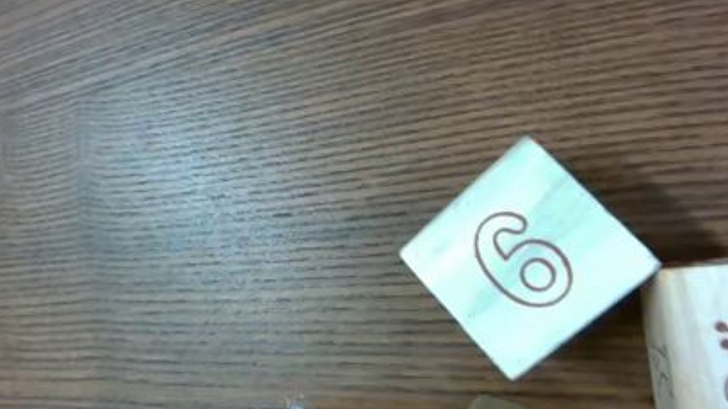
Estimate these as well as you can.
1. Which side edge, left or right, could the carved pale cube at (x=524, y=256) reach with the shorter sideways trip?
right
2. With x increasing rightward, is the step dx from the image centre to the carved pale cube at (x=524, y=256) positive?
yes
